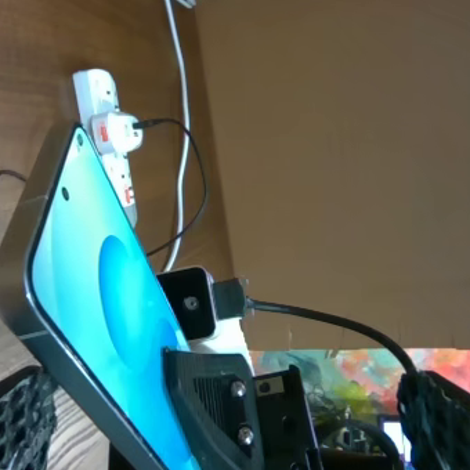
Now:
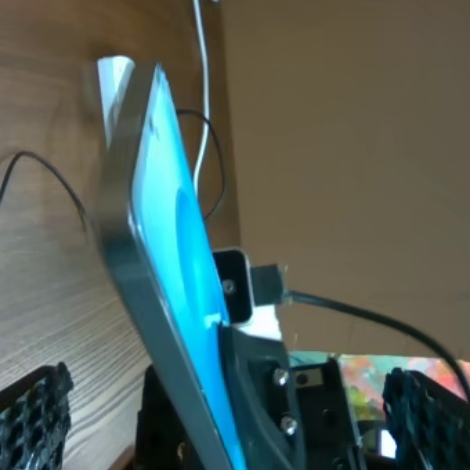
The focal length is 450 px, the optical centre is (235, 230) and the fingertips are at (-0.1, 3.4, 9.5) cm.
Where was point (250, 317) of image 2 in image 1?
[214, 331]
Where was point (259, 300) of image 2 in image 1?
[222, 314]
